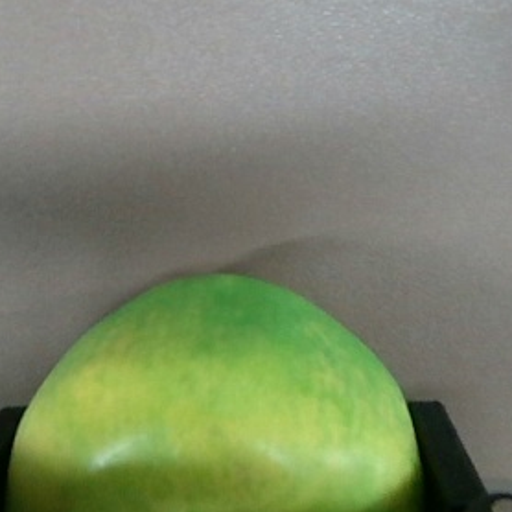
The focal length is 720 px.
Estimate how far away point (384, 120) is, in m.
0.169
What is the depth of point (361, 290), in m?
0.174
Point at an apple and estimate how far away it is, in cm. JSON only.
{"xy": [214, 452], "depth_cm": 11.2}
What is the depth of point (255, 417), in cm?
11.4
